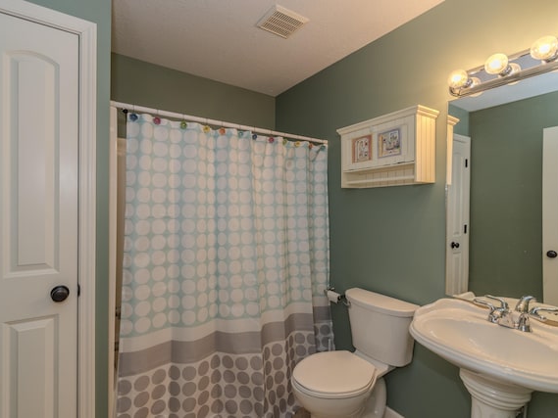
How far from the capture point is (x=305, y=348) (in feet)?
6.73

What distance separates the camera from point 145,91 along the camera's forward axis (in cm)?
214

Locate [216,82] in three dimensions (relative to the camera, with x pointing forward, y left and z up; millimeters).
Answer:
(2461, 564, 1135)

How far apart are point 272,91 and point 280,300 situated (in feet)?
6.34

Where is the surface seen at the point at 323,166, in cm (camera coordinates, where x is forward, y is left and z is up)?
(217, -34, 33)

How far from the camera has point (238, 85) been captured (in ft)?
8.37

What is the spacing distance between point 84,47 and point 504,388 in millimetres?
2237

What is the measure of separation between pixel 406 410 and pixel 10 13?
2810mm

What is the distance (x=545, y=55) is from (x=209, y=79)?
2188 mm

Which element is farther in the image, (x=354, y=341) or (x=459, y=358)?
(x=354, y=341)

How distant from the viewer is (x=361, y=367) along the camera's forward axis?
5.12 ft

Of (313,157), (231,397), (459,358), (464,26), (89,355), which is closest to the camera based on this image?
(459,358)

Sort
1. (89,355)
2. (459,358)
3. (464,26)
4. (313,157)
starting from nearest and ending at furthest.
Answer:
(459,358) < (89,355) < (464,26) < (313,157)

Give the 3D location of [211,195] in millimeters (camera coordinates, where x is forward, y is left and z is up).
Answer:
(1704, 421, 86)

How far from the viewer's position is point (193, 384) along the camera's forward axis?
1.60 metres

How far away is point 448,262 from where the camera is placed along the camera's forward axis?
1.51 metres

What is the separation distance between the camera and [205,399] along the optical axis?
1653 mm

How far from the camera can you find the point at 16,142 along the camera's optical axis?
1106 mm

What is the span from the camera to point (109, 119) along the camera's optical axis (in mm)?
1293

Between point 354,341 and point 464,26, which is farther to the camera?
point 354,341

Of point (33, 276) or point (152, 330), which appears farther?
point (152, 330)

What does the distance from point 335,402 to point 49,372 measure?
130 cm

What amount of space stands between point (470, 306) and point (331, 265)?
0.96 m
